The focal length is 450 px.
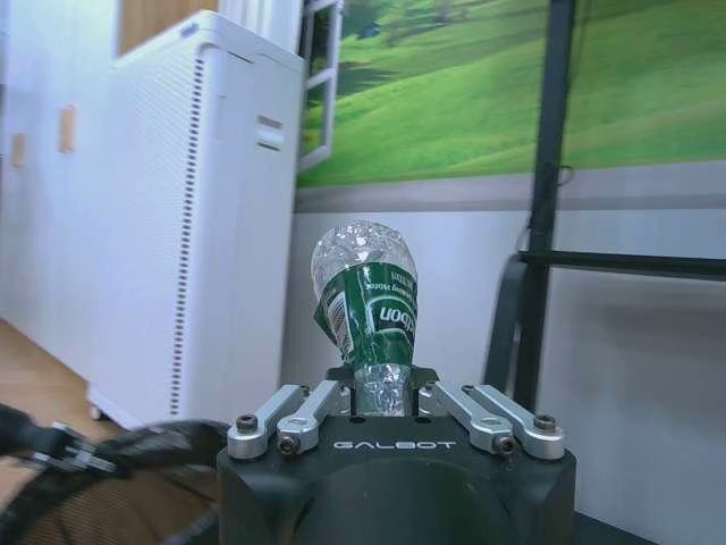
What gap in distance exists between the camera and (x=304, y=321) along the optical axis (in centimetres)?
148.3

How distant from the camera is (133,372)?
1.122 metres

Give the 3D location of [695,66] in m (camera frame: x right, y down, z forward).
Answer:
(0.618, -0.377, 0.795)

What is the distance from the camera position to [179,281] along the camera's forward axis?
981 millimetres

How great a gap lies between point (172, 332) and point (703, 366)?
105.1 cm

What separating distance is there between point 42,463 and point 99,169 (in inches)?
47.27

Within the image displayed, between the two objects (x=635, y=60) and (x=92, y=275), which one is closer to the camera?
(x=635, y=60)

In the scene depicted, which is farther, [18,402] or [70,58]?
[70,58]

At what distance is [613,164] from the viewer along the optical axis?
0.882 meters

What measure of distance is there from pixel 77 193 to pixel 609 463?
1.763m

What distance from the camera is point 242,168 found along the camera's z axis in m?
1.035

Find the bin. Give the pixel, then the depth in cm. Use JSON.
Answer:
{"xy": [103, 449], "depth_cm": 49.6}

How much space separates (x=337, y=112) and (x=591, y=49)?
742mm

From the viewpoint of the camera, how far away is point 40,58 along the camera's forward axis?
1936 mm

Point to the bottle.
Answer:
(365, 300)

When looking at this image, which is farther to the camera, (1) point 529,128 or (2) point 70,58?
(2) point 70,58

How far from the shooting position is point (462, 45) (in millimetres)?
1116

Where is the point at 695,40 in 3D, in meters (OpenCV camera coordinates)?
(0.619, -0.425, 0.797)

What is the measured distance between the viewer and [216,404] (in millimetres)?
1042
